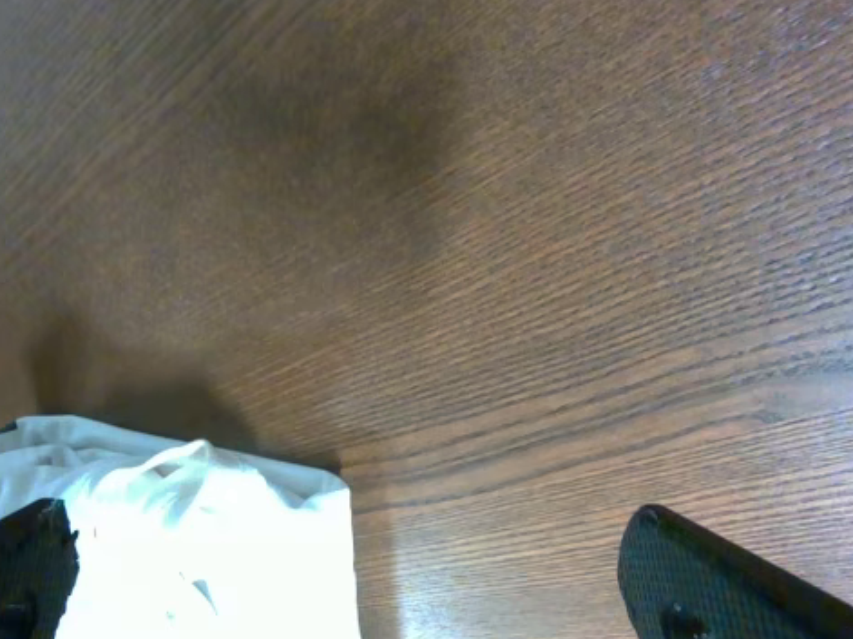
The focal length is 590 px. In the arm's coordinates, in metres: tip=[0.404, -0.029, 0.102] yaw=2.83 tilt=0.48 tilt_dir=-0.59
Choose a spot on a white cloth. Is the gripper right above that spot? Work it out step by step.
White cloth: pixel (214, 527)
Where the gripper would land: (502, 334)
Offset right in the image ≈ -0.103 m
Offset up in the image ≈ -0.091 m
Image right, in the arm's axes = (cos(yaw), sin(yaw)) = (cos(2.83), sin(2.83)) = (-0.952, 0.307)
Image up, in the arm's axes = (-sin(yaw), cos(yaw)) = (-0.307, -0.952)
Move = offset right × image right + offset up × image up = -0.103 × (-0.952, 0.307) + (-0.091) × (-0.307, -0.952) = (0.126, 0.055) m
Target = tip + move = (0.404, -0.029) + (0.126, 0.055) = (0.530, 0.026) m
Length of the move = √(0.126² + 0.055²) = 0.137 m
Lined up (within 0.02 m)? 0.137 ≥ 0.02, so no
